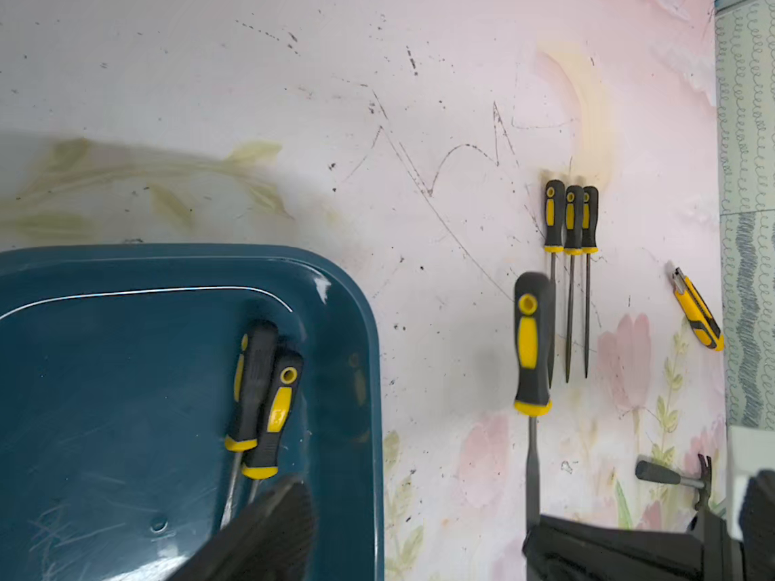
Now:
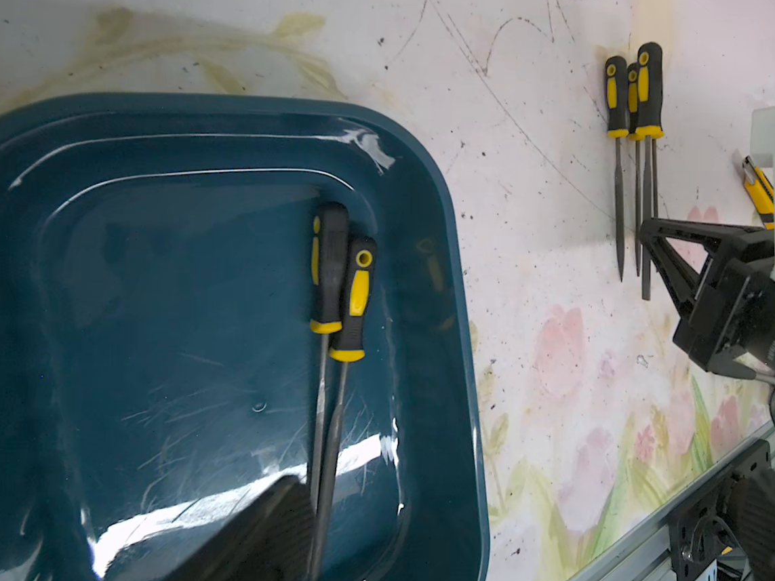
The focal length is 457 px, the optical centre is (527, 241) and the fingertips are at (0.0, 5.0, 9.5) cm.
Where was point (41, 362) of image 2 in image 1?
out of view
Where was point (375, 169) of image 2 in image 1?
[309, 287]
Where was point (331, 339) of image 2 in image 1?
[244, 457]
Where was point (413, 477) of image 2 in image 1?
out of view
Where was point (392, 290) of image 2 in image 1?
[314, 404]
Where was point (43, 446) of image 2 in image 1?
out of view
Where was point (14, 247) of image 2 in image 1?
out of view
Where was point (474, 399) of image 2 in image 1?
[382, 514]
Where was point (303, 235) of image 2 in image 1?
[230, 351]
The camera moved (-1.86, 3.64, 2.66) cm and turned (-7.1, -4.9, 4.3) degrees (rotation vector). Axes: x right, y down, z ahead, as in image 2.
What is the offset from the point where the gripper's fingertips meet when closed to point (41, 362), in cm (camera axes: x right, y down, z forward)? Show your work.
Match in image 1: out of view, so can't triangulate
Depth ~ 17.2 cm
Right of the camera ~ -18.4 cm
Down from the camera ~ 4.3 cm
Offset = (right, down, depth) - fingertips = (-18.4, 4.3, 17.2) - (0.0, 5.0, 9.5) = (-18.4, -0.7, 7.7) cm
Between the fingers? no
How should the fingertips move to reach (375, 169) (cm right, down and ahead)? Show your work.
Match in image 1: (309, 287)
Lens distortion: small, but non-square pixels can throw off triangulation
Depth ~ 24.0 cm
Right of the camera ~ -8.0 cm
Down from the camera ~ -3.6 cm
Offset = (right, down, depth) - fingertips = (-8.0, -3.6, 24.0) - (0.0, 5.0, 9.5) = (-8.0, -8.6, 14.5) cm
Between the fingers? no
